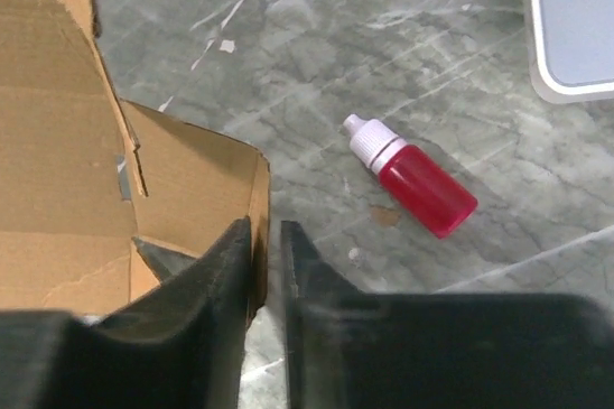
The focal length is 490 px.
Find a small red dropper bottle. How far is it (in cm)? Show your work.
Pixel: (420, 184)
Edges: (348, 116), (461, 222)
Size in pixels = sqrt((461 - 348)^2 + (222 - 116)^2) = 155 px
Physical size ≈ 5.9 cm
Distance = focal length * physical size / size in pixels = 490 * 5.9 / 155 = 18.7 cm
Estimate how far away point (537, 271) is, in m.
0.18
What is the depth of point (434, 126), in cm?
19.5
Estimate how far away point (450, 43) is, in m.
0.19
